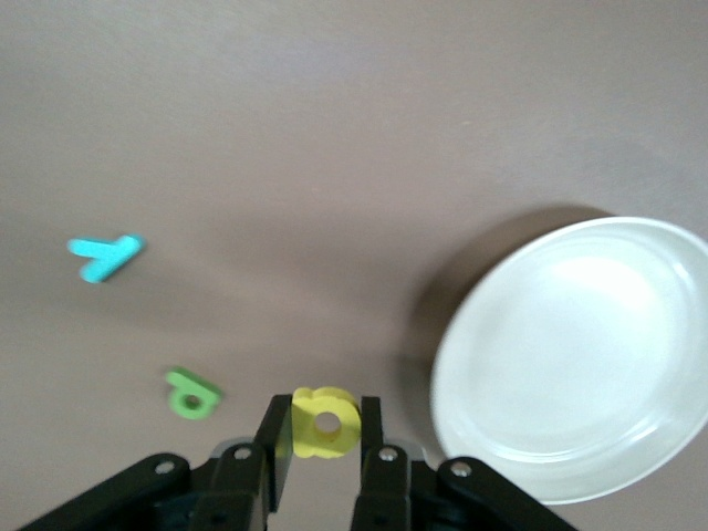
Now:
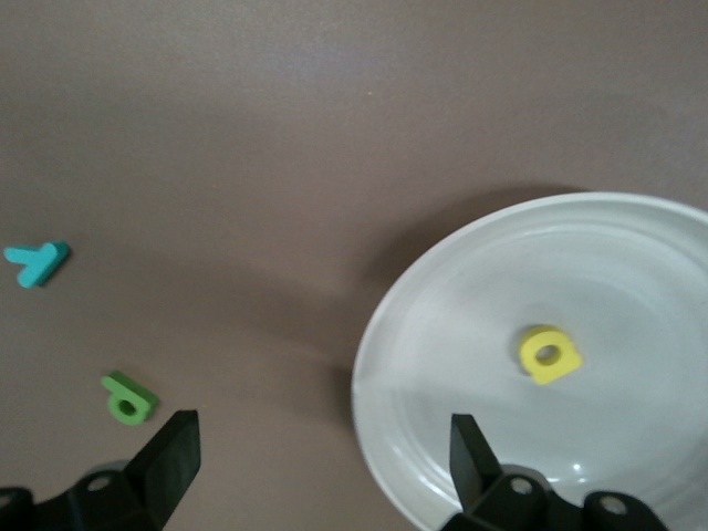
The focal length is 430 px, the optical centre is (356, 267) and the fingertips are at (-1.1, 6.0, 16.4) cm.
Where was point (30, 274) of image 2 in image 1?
[97, 268]
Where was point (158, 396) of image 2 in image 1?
[225, 391]
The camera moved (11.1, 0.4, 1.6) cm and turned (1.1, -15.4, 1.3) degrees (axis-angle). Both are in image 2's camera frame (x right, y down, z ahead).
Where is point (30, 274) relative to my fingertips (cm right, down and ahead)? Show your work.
Same point in image 1: (97, 268)
Lens distortion: small
With the camera's turn undone = (97, 268) rotated by (-1.1, 15.4, -1.3) degrees = (236, 280)
Disparity in x = 236 - 30 = 206 px
Pixels from centre = 236 - 356 = -120 px
Depth = (focal length * move right - pixels from centre * move ahead) / disparity = (430 * 11.1 - (-120) * 1.6) / 206 = (4773 - (-192)) / 206 = 4965 / 206 = 24.1 cm
Right of the camera ~ -18.6 cm
Down from the camera ~ 0.4 cm
From the fingertips = (right, down, depth) - fingertips = (-18.6, 0.4, 24.1) - (-1.1, 6.0, 16.4) = (-17.5, -5.6, 7.7) cm
Would closing now pinch that exact spot? no
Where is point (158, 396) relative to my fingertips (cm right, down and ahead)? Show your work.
Same point in image 1: (225, 391)
Lens distortion: small
With the camera's turn undone = (225, 391) rotated by (-1.1, 15.4, -1.3) degrees = (347, 396)
Disparity in x = 347 - 158 = 189 px
Pixels from centre = 347 - 356 = -9 px
Depth = (focal length * move right - pixels from centre * move ahead) / disparity = (430 * 11.1 - (-9) * 1.6) / 189 = (4773 - (-14.4)) / 189 = 4787.4 / 189 = 25.3 cm
Right of the camera ~ -11.8 cm
Down from the camera ~ 7.7 cm
From the fingertips = (right, down, depth) - fingertips = (-11.8, 7.7, 25.3) - (-1.1, 6.0, 16.4) = (-10.7, 1.7, 8.9) cm
Would closing now pinch that exact spot? no
